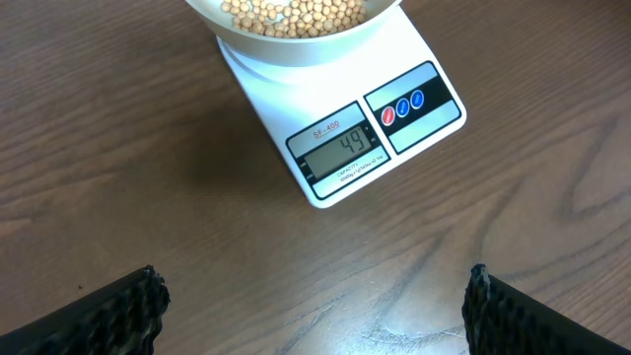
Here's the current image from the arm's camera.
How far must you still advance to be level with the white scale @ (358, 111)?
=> Estimated 183 millimetres.
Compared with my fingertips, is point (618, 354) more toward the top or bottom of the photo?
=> Point (618, 354) is closer to the bottom edge than the fingertips.
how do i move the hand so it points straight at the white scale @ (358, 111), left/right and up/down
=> Correction is 33 millimetres right and 7 millimetres up.
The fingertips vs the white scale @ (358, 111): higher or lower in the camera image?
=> The fingertips are lower in the camera image.
